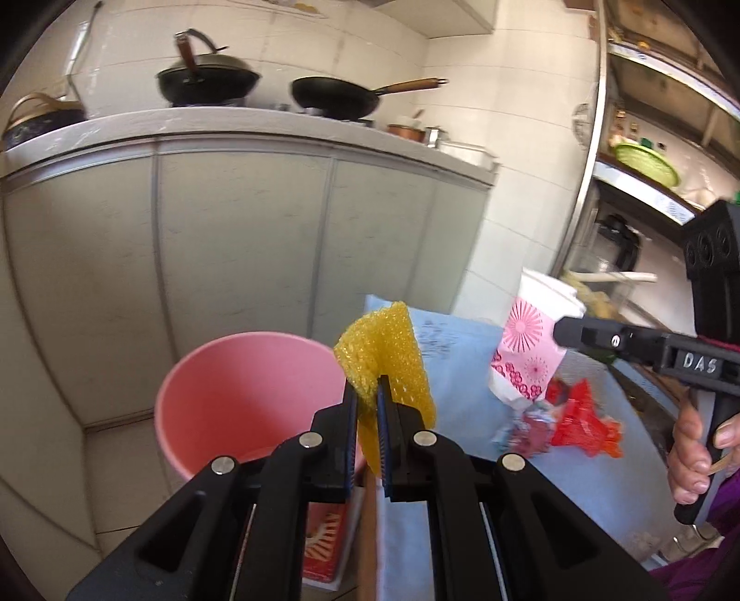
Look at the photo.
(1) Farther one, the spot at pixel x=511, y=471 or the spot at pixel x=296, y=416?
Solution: The spot at pixel x=296, y=416
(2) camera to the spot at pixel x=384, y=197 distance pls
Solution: 29.1 inches
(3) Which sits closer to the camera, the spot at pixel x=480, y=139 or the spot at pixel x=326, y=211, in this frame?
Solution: The spot at pixel x=326, y=211
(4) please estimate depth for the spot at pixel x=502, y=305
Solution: 44.5 inches
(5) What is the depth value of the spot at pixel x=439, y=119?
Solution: 44.2 inches
